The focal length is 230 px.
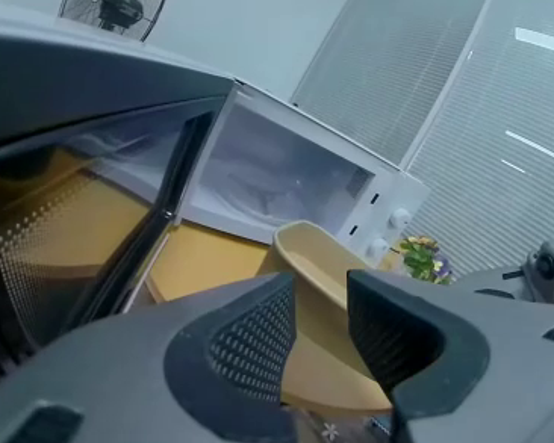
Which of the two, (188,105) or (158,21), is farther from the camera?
(158,21)

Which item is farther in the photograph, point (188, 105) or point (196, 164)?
point (196, 164)

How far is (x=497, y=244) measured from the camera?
67.0 cm

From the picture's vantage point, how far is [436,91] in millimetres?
800

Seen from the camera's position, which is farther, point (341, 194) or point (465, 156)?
point (465, 156)

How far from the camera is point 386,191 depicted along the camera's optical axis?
1.328 ft

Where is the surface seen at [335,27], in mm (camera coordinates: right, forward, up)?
(399, 1273, 1441)

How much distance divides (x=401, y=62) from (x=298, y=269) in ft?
4.388

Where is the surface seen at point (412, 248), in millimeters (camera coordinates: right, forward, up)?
(330, 519, -82)

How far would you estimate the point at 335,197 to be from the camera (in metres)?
0.486

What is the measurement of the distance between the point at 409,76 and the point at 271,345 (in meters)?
1.322

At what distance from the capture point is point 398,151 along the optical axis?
0.975 meters

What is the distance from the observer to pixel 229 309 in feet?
0.264

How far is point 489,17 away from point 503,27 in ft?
0.331

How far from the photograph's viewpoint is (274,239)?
0.177 m

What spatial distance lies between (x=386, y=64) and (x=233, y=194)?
3.978 ft

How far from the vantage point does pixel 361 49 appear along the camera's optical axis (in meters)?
1.117

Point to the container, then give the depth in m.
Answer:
(320, 263), 0.271 m
